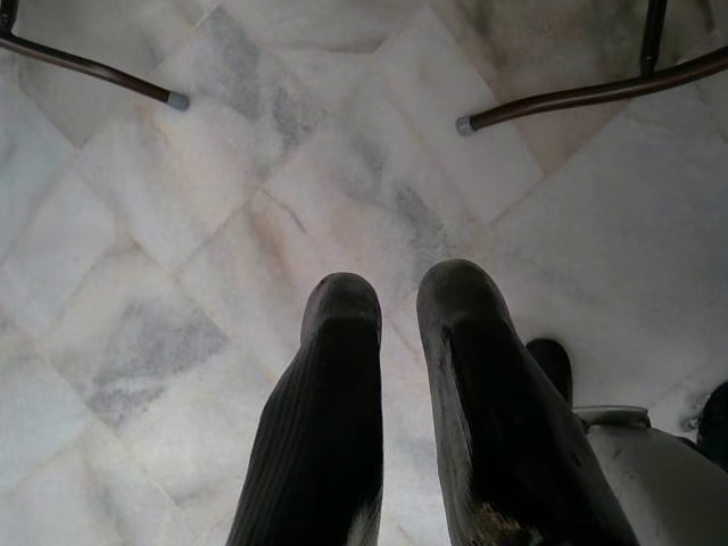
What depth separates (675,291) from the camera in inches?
25.27

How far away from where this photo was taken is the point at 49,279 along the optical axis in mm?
817

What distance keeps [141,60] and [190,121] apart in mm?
145

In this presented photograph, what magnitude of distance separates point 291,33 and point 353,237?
341 mm

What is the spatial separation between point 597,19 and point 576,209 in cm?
27.4

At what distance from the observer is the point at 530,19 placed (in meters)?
0.689

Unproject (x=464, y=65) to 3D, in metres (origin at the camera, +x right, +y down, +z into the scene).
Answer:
(0.149, -0.306, 0.701)

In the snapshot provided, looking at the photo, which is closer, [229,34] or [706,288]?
[706,288]

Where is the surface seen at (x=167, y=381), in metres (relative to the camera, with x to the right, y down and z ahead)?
(-0.320, 0.179, 0.773)

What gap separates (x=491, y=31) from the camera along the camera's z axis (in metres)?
0.697

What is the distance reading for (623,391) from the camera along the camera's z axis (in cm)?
65.1

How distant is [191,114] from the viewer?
77.5 cm

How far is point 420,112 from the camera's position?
709 mm

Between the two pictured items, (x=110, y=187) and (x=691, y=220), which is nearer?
(x=691, y=220)

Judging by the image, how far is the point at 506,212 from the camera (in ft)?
2.241

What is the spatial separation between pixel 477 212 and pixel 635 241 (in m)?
0.219

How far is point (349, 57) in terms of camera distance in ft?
2.402

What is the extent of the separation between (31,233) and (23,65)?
0.301m

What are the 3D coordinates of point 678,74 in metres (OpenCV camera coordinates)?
(0.342, -0.214, 0.514)

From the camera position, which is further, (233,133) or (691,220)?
(233,133)

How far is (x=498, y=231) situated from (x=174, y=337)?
535mm
